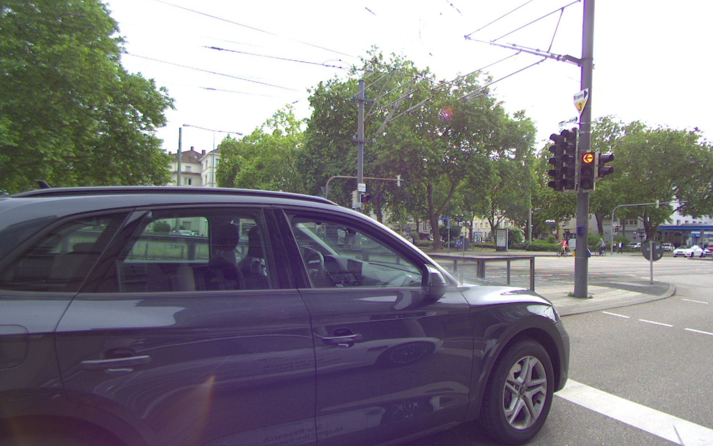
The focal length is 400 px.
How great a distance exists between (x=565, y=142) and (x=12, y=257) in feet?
32.7

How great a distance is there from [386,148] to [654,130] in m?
46.7

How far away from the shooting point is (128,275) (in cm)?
280

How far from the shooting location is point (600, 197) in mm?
64025

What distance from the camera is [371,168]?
41.4m

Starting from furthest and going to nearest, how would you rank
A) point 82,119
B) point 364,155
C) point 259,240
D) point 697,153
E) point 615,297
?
point 697,153 → point 364,155 → point 82,119 → point 615,297 → point 259,240

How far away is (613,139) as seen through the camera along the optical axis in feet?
218

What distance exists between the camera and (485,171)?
3647 centimetres

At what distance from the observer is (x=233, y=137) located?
6464 centimetres

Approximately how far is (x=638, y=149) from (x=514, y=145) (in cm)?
3007

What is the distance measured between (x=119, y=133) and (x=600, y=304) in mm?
32333

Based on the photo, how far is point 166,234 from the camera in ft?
5.72

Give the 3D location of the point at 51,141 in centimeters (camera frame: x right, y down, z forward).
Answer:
(-1893, -487, 2442)

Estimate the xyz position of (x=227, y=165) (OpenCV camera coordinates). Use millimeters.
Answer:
(-20345, -8646, 62309)

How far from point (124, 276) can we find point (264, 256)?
1.57 m

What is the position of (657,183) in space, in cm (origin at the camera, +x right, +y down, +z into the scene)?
(4355, -556, 5835)

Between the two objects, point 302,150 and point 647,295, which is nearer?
point 647,295

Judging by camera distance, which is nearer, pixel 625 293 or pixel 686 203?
pixel 625 293

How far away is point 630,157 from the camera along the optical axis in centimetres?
6168

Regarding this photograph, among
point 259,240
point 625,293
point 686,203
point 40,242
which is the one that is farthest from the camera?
point 686,203

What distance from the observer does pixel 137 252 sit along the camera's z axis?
1.76 metres

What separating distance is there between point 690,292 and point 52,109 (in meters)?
31.1

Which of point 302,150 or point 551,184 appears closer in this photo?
point 551,184
